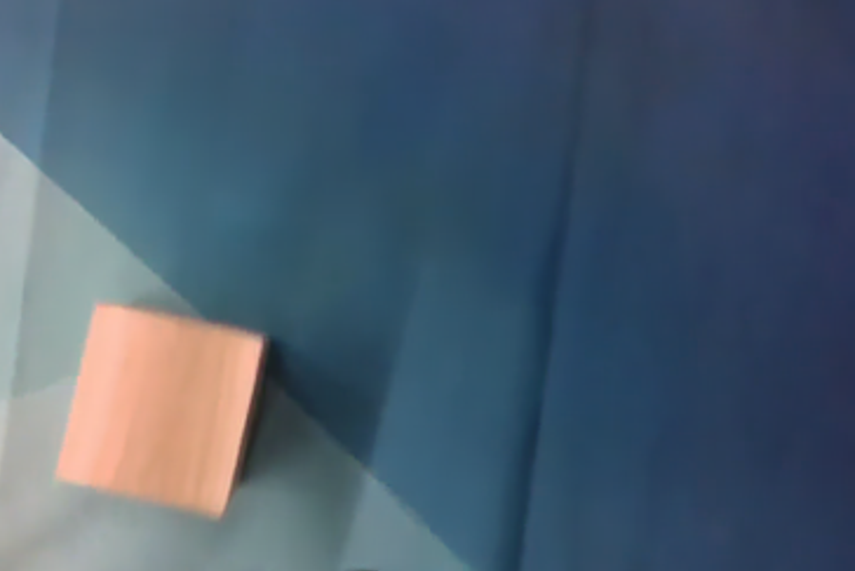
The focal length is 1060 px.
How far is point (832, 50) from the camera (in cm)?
41.3
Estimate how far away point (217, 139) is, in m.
0.41
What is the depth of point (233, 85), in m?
0.41
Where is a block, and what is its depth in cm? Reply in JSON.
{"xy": [167, 379], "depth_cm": 35.1}
